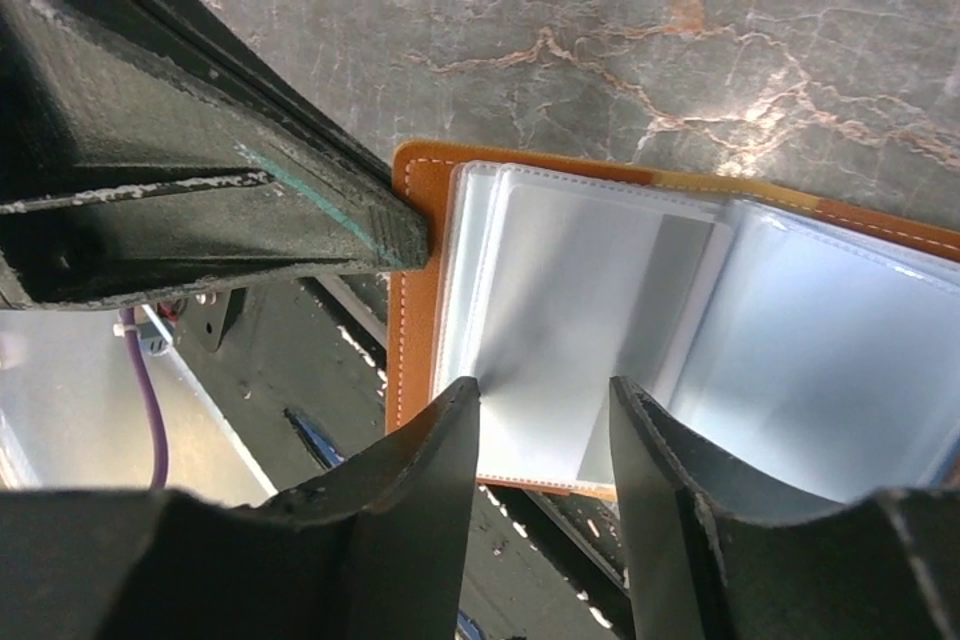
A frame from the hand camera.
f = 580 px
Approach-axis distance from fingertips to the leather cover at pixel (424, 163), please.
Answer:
around 1.0 inches
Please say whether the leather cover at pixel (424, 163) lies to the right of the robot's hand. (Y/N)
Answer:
N
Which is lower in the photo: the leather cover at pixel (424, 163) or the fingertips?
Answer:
the fingertips
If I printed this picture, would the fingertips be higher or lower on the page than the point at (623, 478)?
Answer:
higher
